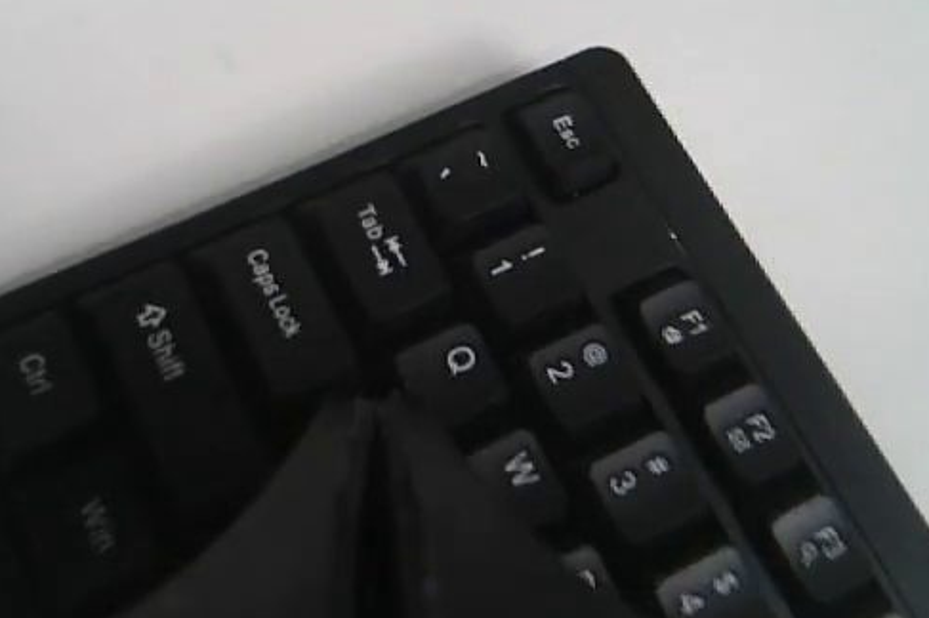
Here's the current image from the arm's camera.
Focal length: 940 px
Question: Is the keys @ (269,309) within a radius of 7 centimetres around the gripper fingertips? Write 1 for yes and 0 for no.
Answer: 1

